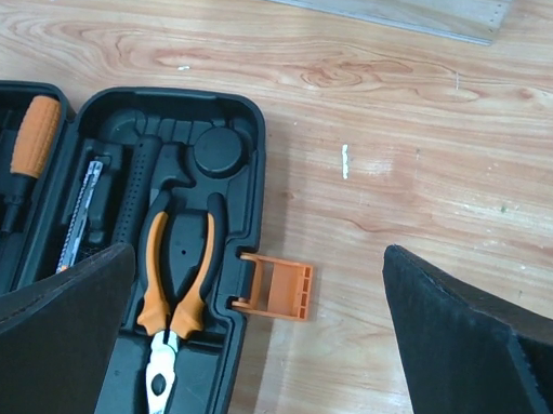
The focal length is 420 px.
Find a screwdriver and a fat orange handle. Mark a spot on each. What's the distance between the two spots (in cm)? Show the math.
Screwdriver: at (31, 147), depth ≈ 30.2 cm
Fat orange handle: at (41, 120), depth ≈ 30.8 cm
Difference across the image ≈ 2.1 cm
Depth difference = 30.8 − 30.2 = 0.6 cm
Straight-line distance = √(difference across the image² + depth difference²) = √(2.1² + 0.6²) = 2.2 cm
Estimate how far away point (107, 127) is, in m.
0.325
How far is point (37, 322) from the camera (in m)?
0.090
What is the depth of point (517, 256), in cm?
26.1
